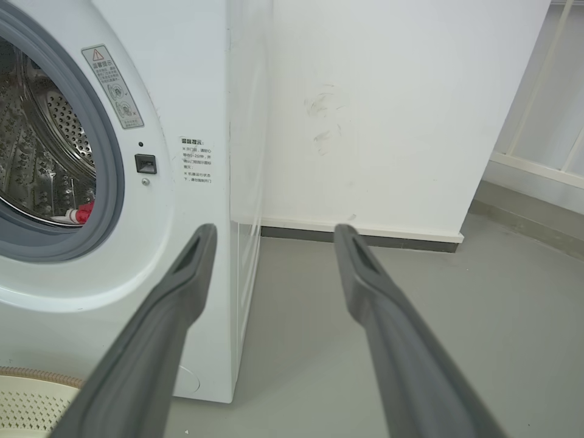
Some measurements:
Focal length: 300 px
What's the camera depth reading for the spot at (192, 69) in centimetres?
26.5 cm
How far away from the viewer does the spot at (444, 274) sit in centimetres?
99.1 cm
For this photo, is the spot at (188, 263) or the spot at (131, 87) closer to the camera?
the spot at (188, 263)
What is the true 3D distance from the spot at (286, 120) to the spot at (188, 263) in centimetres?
86.0 cm
